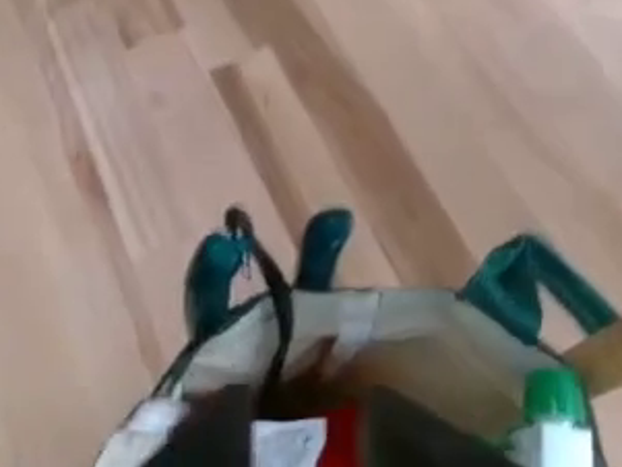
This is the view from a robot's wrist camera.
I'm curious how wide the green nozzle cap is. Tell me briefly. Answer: The green nozzle cap: about 1.5 centimeters.
